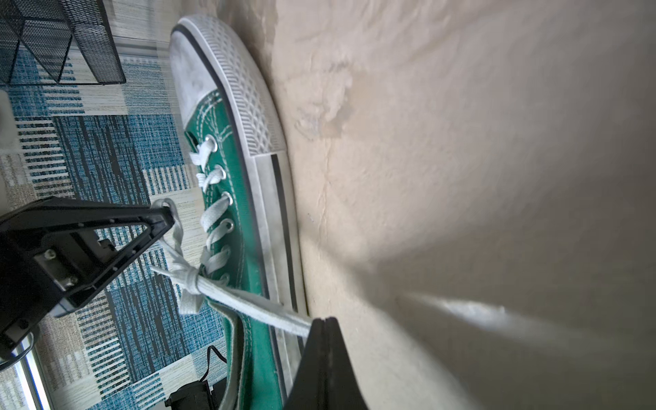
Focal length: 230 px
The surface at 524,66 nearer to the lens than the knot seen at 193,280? Yes.
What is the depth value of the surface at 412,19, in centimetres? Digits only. 6.2
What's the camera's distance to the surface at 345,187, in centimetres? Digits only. 10.0
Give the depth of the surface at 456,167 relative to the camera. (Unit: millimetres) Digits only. 61
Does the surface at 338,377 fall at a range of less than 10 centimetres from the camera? Yes.
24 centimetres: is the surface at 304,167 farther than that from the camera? No.
